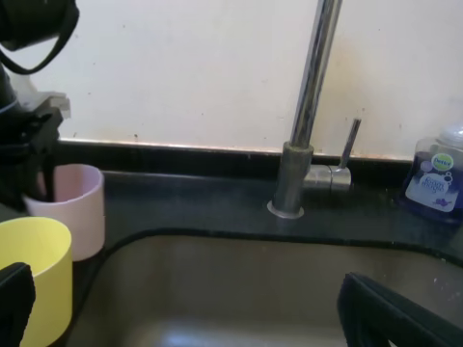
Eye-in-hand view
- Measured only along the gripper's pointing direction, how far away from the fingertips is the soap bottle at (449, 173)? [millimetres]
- 274 millimetres in the pointing direction.
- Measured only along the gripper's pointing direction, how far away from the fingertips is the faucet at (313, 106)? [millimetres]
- 280 millimetres in the pointing direction.
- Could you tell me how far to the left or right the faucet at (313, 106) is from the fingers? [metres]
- I'd say 0.119 metres to the right.
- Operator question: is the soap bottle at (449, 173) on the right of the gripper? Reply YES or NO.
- YES
